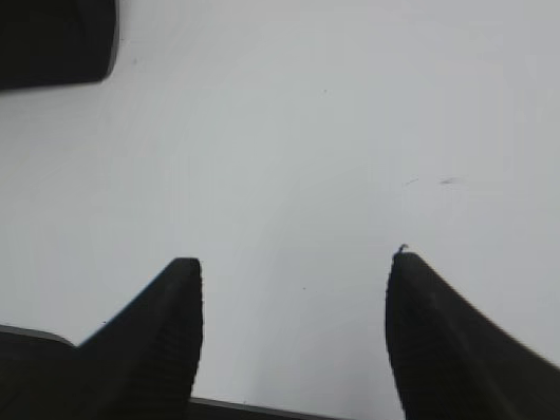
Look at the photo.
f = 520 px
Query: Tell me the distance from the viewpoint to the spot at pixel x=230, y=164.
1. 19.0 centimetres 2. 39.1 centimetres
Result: 2
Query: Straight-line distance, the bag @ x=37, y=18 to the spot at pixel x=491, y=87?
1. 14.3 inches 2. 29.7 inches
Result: 1
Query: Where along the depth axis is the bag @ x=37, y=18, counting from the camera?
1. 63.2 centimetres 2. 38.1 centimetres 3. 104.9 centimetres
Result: 2
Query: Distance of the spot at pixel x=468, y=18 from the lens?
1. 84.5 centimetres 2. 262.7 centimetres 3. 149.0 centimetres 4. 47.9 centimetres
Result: 4
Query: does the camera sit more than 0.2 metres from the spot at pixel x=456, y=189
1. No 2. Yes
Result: 2
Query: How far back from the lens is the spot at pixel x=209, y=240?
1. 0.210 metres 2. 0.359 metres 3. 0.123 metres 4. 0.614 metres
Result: 2
